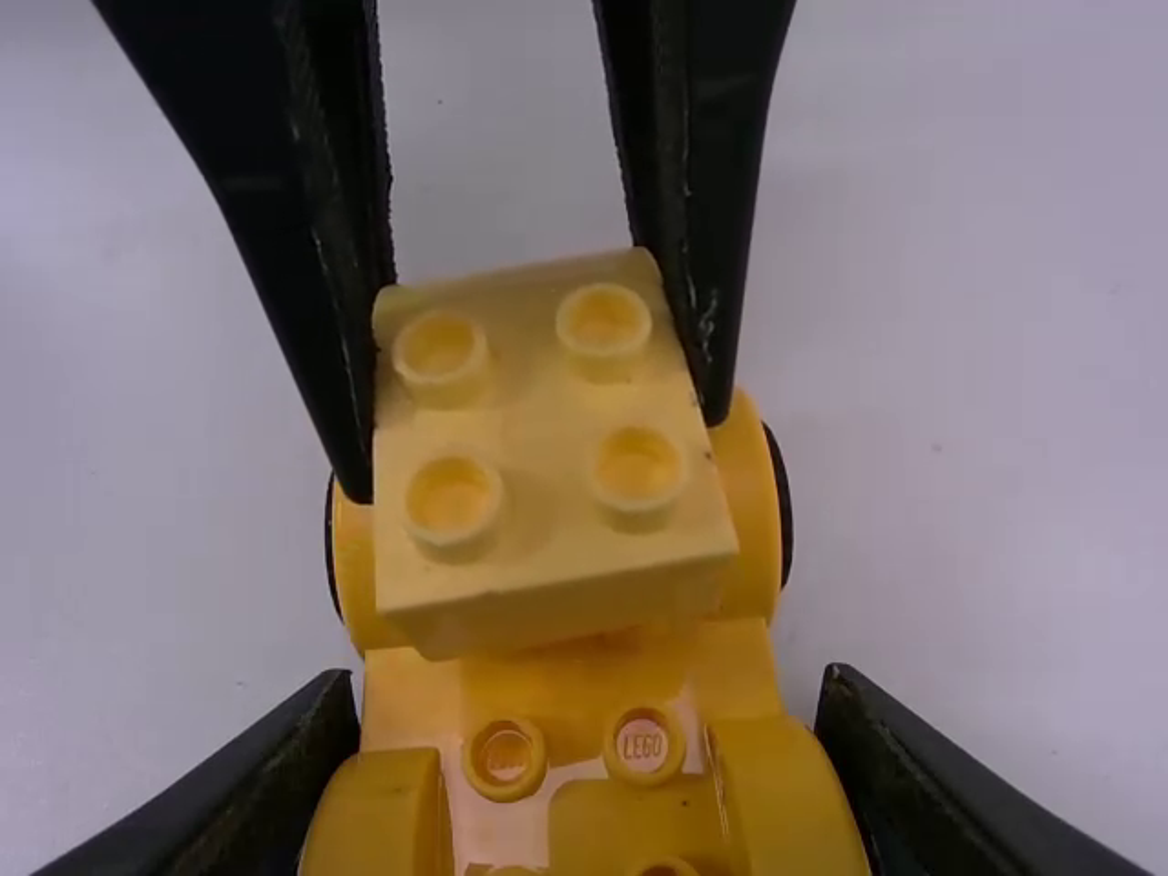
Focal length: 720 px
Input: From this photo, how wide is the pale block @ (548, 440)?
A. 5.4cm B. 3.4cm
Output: B
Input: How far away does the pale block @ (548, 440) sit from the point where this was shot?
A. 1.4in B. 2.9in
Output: B
